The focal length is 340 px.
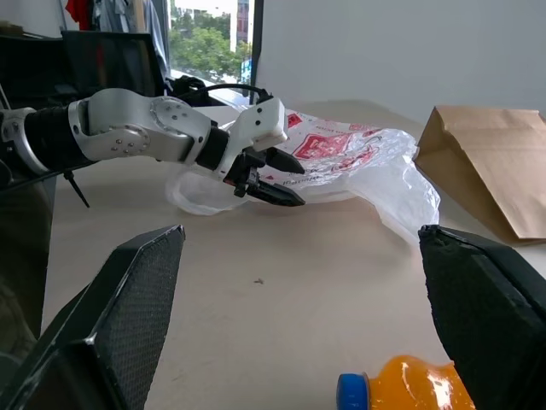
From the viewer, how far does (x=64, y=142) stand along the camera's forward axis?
31.3 cm

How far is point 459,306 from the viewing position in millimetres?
77

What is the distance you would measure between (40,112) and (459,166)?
20.36 inches

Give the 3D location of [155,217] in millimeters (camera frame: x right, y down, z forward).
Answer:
(-130, 13, 382)

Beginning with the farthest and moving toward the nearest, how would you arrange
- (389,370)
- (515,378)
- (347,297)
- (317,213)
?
(317,213)
(347,297)
(389,370)
(515,378)

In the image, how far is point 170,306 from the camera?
90 mm

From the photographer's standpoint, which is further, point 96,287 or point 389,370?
point 389,370

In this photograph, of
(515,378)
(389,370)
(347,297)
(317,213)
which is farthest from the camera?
(317,213)

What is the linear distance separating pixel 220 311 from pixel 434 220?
22.3 centimetres

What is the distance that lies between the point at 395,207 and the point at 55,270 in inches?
13.13

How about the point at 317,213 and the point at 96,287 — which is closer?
the point at 96,287

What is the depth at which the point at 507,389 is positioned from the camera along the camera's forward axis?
63 millimetres

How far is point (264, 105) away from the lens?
0.349 meters

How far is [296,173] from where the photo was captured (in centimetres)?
41.9

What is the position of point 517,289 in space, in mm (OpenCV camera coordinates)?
(47, 16, 63)

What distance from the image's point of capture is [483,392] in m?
0.069

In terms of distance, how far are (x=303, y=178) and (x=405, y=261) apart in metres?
0.152

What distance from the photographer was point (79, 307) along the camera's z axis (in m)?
0.060

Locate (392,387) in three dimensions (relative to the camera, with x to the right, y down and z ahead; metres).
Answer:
(0.073, 0.107, 0.198)

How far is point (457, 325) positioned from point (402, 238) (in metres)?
0.330

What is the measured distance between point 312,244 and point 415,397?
19.2cm

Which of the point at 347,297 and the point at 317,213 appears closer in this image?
the point at 347,297

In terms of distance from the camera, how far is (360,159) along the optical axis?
399mm
